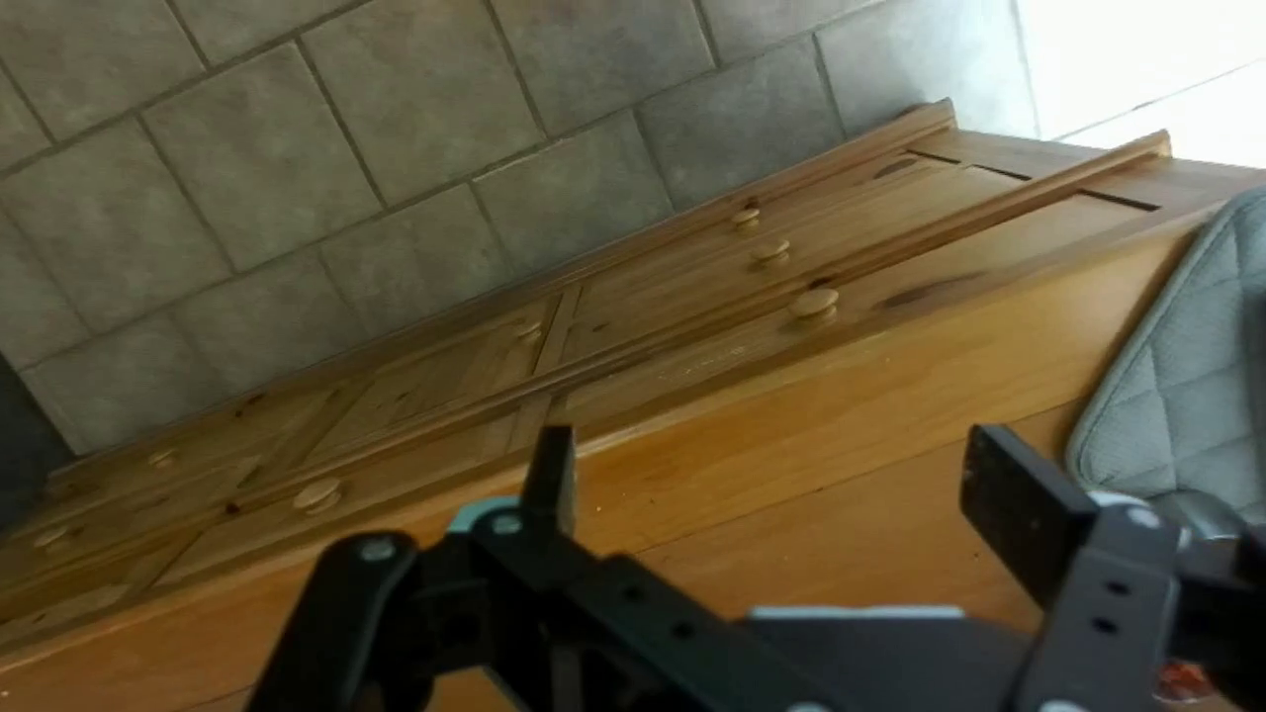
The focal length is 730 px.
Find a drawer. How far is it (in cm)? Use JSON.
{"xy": [393, 476], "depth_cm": 70.4}
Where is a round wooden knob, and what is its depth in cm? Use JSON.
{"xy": [318, 495], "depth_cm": 67.9}
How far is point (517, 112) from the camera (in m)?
1.212
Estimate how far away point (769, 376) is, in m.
0.453
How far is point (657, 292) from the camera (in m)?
0.912
